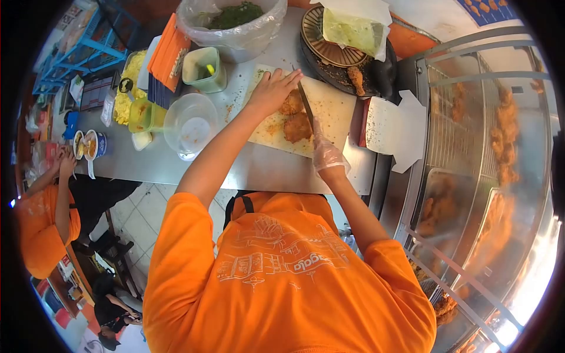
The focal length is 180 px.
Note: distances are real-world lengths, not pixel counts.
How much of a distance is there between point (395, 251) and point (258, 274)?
0.968 ft

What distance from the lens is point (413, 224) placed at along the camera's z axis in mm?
458

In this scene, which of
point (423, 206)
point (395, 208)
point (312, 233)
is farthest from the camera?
point (395, 208)

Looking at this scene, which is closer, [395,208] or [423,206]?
[423,206]

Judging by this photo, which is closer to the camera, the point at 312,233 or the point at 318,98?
the point at 312,233

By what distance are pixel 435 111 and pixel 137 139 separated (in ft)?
3.18

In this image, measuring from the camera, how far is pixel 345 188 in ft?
1.40

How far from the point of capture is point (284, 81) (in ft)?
1.43

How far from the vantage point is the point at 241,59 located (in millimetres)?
476

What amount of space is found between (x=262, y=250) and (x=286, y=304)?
0.468 feet

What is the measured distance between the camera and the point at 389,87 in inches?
18.45

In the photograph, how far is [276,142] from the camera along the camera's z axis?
538mm

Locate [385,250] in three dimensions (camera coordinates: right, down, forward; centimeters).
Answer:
(20.7, 15.8, 32.7)

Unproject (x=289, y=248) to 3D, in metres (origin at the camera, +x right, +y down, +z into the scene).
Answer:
(0.000, 0.130, 0.315)

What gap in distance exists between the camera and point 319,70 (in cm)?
46.8

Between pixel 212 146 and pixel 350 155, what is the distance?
1.466ft

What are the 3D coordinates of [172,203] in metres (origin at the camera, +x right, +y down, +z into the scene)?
(-0.192, 0.043, 0.252)

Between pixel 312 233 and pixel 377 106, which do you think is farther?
pixel 377 106

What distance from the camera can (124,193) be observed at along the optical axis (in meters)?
1.05

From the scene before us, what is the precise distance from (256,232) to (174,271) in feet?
0.76

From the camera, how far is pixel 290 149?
0.55m

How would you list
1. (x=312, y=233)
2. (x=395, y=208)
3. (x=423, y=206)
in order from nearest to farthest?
(x=312, y=233) → (x=423, y=206) → (x=395, y=208)

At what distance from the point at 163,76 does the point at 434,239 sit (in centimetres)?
93.4
